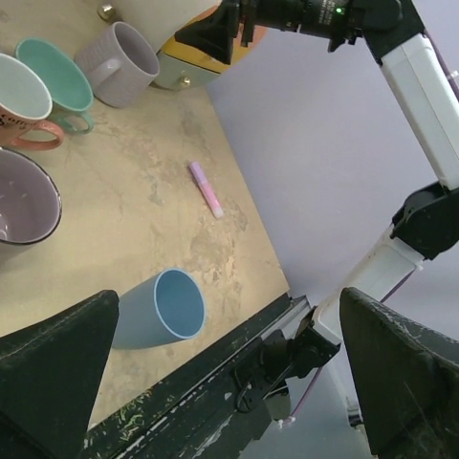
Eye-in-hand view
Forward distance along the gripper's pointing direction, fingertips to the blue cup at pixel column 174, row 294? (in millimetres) 161 millimetres forward.
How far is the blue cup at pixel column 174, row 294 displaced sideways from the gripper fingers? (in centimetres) It's 7.8 centimetres left.
